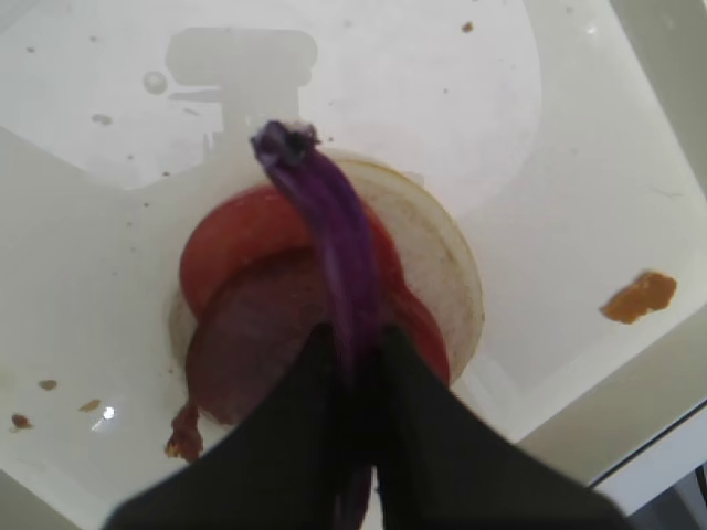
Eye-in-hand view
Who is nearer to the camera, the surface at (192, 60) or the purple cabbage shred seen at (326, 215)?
the purple cabbage shred seen at (326, 215)
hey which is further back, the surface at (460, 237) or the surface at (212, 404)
the surface at (460, 237)
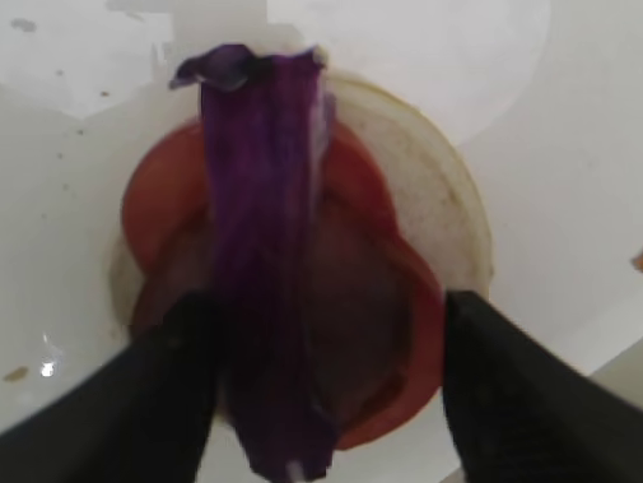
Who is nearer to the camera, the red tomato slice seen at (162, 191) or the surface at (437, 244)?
the red tomato slice seen at (162, 191)
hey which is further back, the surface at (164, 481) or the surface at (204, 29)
the surface at (204, 29)
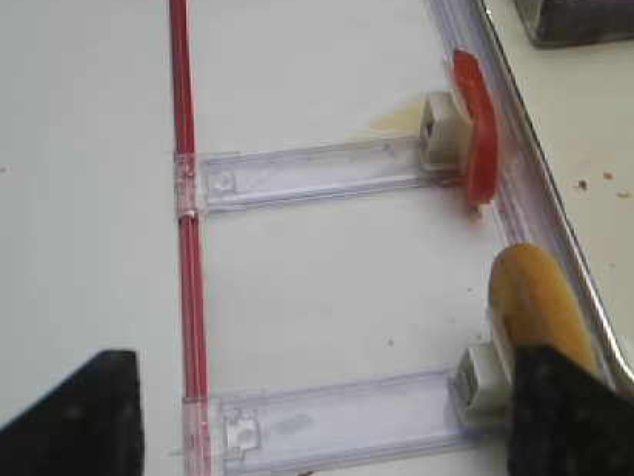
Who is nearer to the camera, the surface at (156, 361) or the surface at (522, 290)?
the surface at (522, 290)
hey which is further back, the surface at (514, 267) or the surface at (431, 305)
the surface at (431, 305)
